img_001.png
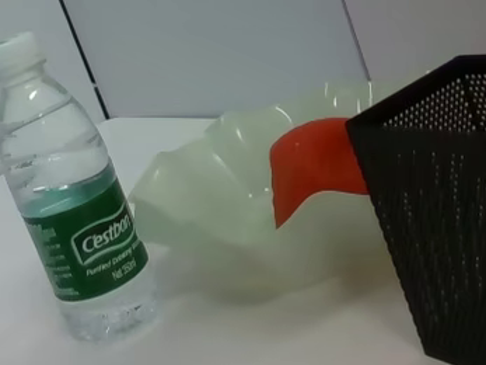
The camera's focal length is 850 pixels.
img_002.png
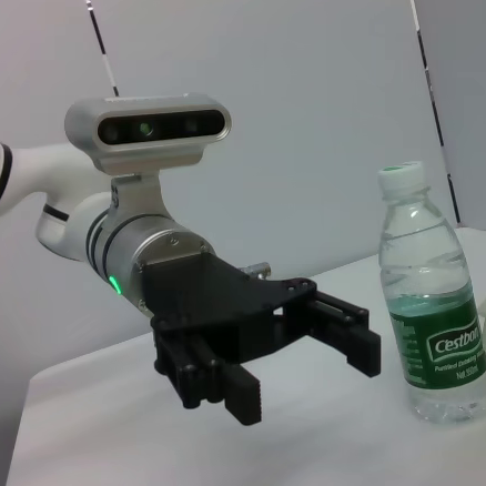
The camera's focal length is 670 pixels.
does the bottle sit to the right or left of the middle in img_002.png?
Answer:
Right
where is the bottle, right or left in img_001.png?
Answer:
Left
